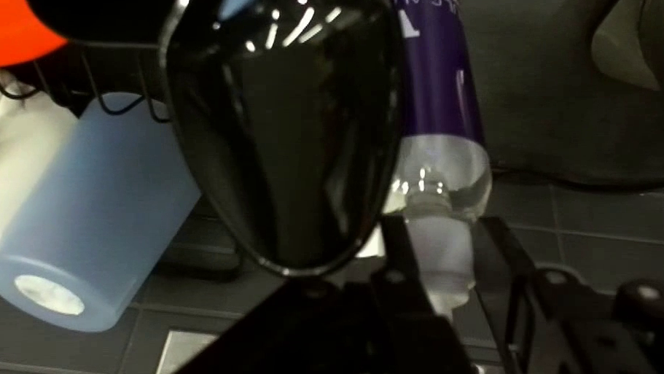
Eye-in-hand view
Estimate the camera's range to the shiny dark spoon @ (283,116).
~10.7cm.
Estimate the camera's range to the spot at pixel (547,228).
~40.6cm.
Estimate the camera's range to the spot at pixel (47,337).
~33.7cm.
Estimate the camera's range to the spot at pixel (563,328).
~10.1cm.
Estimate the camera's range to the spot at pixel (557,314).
~10.8cm.
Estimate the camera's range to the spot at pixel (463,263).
~15.8cm.
